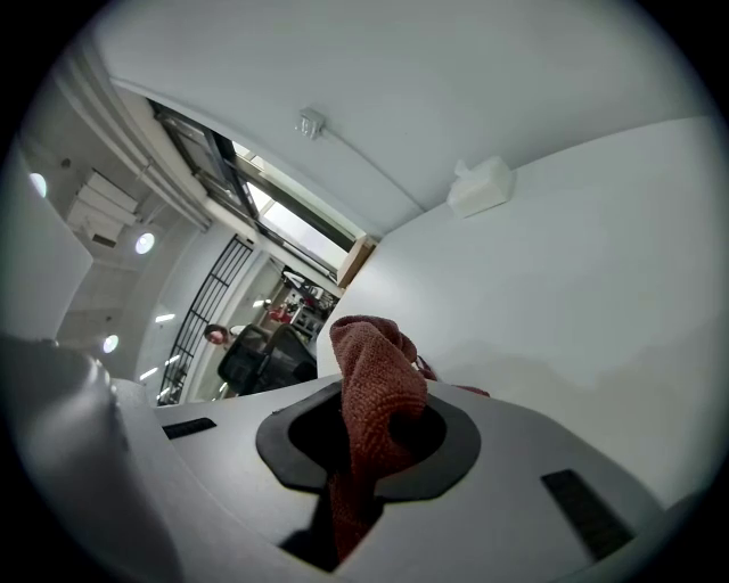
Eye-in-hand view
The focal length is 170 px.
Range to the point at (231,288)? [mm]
3734mm

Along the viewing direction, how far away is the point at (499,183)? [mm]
190mm

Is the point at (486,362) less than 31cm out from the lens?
yes

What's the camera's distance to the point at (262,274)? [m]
4.007m

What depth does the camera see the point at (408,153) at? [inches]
15.4in

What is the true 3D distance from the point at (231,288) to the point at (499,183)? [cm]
511.9cm

